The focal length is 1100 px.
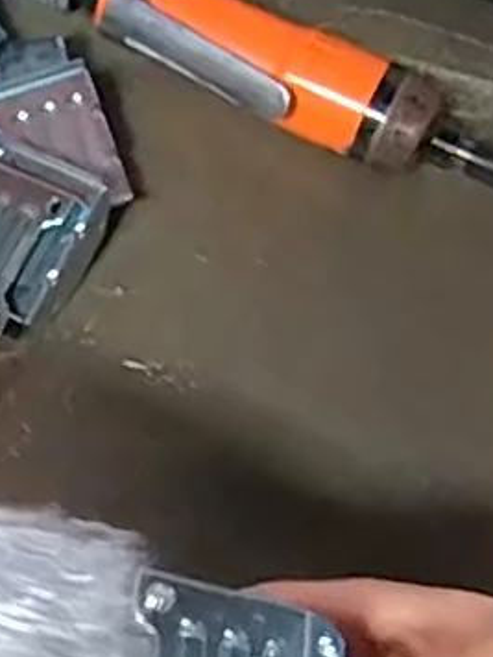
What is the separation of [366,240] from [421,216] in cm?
2.5

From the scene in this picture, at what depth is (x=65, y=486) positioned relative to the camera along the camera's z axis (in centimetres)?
37.9

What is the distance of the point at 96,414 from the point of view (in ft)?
1.277

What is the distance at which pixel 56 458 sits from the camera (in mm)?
382

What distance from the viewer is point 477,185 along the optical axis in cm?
42.9

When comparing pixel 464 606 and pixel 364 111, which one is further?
pixel 364 111

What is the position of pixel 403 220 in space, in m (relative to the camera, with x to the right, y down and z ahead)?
(0.061, -0.042, 0.428)

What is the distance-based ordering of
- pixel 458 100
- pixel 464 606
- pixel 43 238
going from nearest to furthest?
1. pixel 464 606
2. pixel 43 238
3. pixel 458 100

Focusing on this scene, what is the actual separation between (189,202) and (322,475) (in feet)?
0.402

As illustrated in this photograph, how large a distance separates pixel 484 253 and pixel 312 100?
3.51 inches

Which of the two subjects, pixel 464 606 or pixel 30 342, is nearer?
pixel 464 606

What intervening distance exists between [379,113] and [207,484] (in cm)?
15.6

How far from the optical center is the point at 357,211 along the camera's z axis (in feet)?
1.404

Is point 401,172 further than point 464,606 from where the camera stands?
Yes

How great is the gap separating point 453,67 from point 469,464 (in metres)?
0.181

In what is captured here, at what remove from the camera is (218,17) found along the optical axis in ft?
1.391

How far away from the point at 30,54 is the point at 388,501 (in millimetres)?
233

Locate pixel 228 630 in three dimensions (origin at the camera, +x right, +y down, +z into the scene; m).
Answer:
(-0.004, 0.070, 0.259)

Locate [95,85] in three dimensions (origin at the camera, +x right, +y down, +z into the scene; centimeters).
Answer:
(-5.9, -9.5, 42.7)

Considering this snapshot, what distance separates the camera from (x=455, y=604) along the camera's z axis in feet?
0.929

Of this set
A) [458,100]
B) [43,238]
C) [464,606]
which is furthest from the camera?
[458,100]

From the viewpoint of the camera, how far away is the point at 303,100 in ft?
1.404

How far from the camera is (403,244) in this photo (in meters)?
0.425
